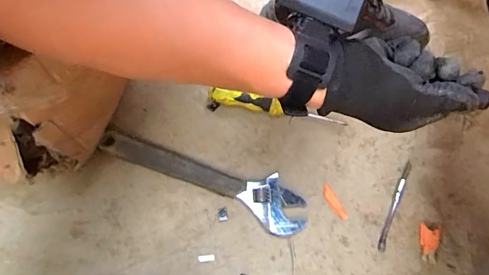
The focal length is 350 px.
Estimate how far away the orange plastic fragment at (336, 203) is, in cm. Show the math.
Edges: (323, 184), (344, 219)
True size across the line of sight ≈ 5.5 cm
Apparent size = √((344 − 323)² + (219 − 184)²) = 41 px
Distance from the camera = focal length × true size ÷ apparent size = 350 × 5.5 ÷ 41 = 47.0 cm
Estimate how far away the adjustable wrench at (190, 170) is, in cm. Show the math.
Edges: (108, 130), (304, 228)
True size across the line of sight ≈ 29.3 cm
Apparent size = √((304 − 108)² + (228 − 130)²) = 219 px
Distance from the camera = focal length × true size ÷ apparent size = 350 × 29.3 ÷ 219 = 46.8 cm
